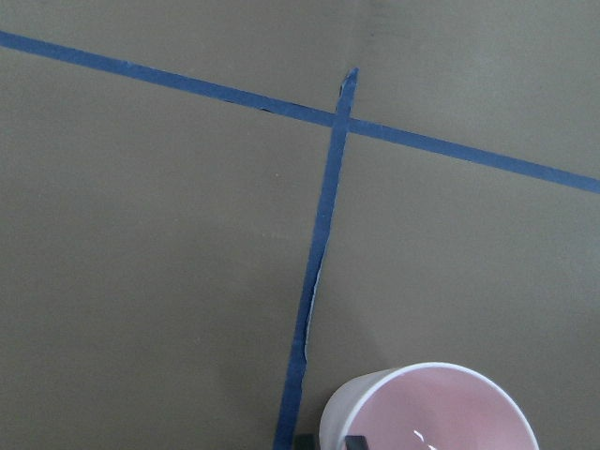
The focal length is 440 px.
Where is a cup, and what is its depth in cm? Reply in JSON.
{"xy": [431, 412], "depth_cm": 22.7}
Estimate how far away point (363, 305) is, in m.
0.25
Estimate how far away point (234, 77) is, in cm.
27.3
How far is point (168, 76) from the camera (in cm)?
26.6
